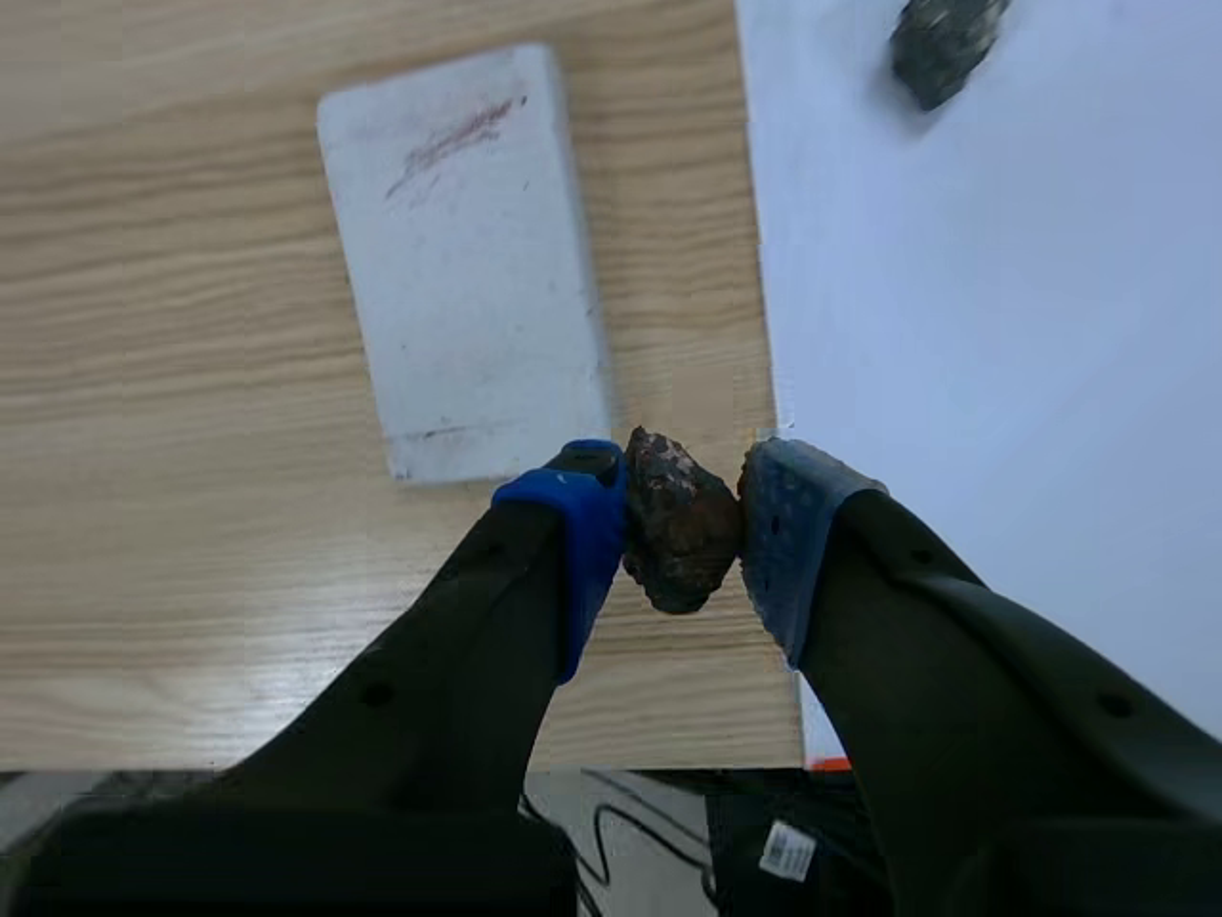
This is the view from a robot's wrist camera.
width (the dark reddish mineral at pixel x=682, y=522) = 2 cm.
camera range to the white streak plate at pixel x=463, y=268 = 18 cm.
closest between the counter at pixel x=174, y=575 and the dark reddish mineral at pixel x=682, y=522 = The dark reddish mineral.
